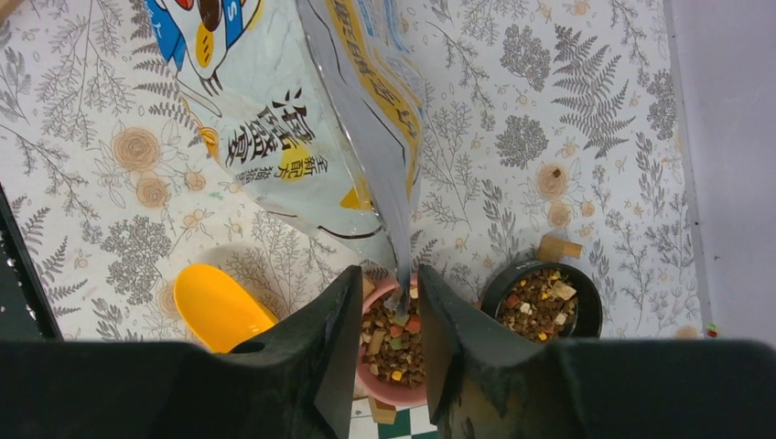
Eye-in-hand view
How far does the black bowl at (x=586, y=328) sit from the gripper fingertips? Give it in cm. 37.1 centimetres
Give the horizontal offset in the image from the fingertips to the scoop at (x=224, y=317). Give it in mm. Left 158 millimetres
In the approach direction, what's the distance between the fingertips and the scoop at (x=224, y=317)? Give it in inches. 3.5 inches
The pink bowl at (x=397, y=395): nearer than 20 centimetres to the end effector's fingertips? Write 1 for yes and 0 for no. 0
